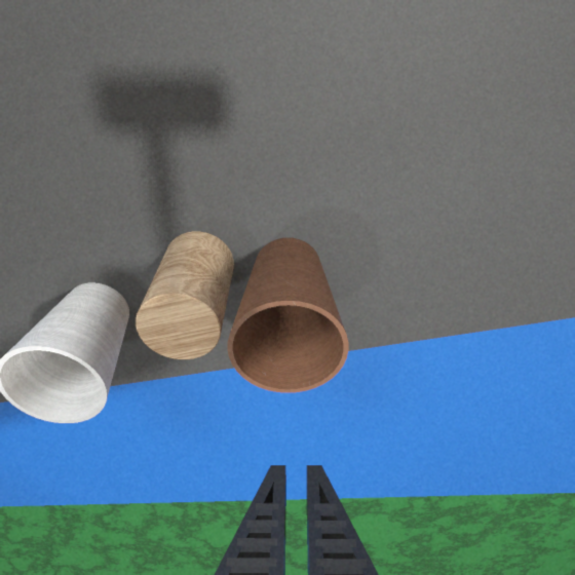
To be in line with the cup seen at (60,377), the fingertips should slide 17.2 centimetres to the left.
From the end effector fingertips to the cylinder it is 15.7 centimetres.
Looking through the camera, the cup seen at (60,377) is about 33.3 centimetres away.
In the pointing direction, the distance still to close between the jaws and the cup seen at (288,332) is 17.5 centimetres.
Lining my fingers up with the cup seen at (288,332) takes a sideways move of 0.5 centimetres to the left.
The gripper's remaining advance to be level with the spot at pixel (262,34) is 22.0 centimetres.
